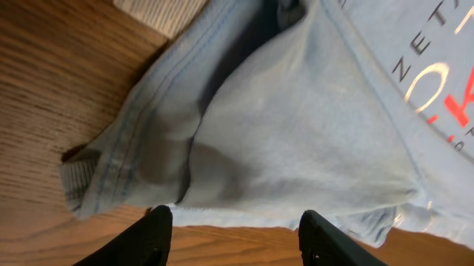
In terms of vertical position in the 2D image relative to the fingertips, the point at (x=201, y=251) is further down.
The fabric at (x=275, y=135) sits 6 cm from the gripper's fingertips.
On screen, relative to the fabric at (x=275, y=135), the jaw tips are lower.
